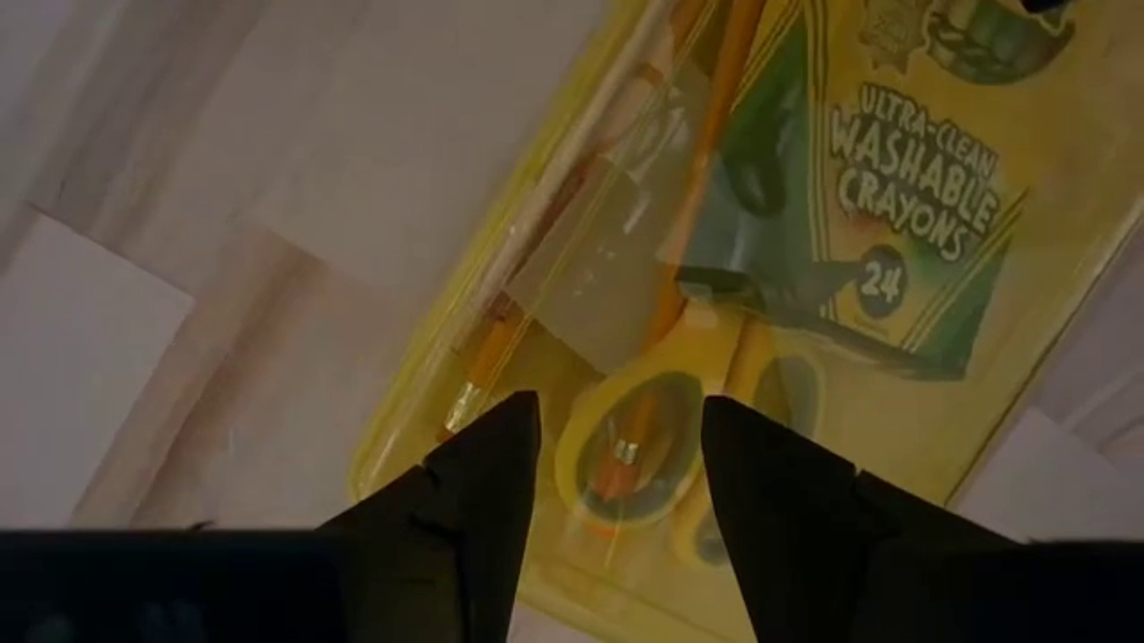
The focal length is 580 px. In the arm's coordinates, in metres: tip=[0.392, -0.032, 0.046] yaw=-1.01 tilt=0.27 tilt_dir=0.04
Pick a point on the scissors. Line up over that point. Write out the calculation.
Scissors: at (653, 420)
Where the gripper would land: (584, 371)
Offset right in the picture ≈ 0.020 m
Offset up in the picture ≈ -0.014 m
Picture right, in the arm's axes = (cos(yaw), sin(yaw)) = (cos(-1.01), sin(-1.01)) = (0.532, -0.847)
Picture up, in the arm's axes = (-sin(yaw), cos(yaw)) = (0.847, 0.532)
Move = offset right × picture right + offset up × picture up = 0.020 × (0.532, -0.847) + (-0.014) × (0.847, 0.532) = (-0.001, -0.024) m
New position = tip + move = (0.392, -0.032) + (-0.001, -0.024) = (0.391, -0.056) m
Length of the move = √((-0.001)² + (-0.024)²) = 0.024 m
Lined up before moving (within 0.02 m)? 0.024 ≥ 0.02, so no
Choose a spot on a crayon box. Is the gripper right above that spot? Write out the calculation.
Crayon box: at (894, 197)
Where the gripper would land: (584, 371)
Offset right in the picture ≈ 0.069 m
Offset up in the picture ≈ 0.046 m
Picture right, in the arm's axes = (cos(yaw), sin(yaw)) = (cos(-1.01), sin(-1.01)) = (0.532, -0.847)
Picture up, in the arm's axes = (-sin(yaw), cos(yaw)) = (0.847, 0.532)
Move = offset right × picture right + offset up × picture up = 0.069 × (0.532, -0.847) + 0.046 × (0.847, 0.532) = (0.076, -0.034) m
New position = tip + move = (0.392, -0.032) + (0.076, -0.034) = (0.468, -0.066) m
Length of the move = √(0.076² + (-0.034)²) = 0.083 m
Lined up (within 0.02 m)? 0.083 ≥ 0.02, so no
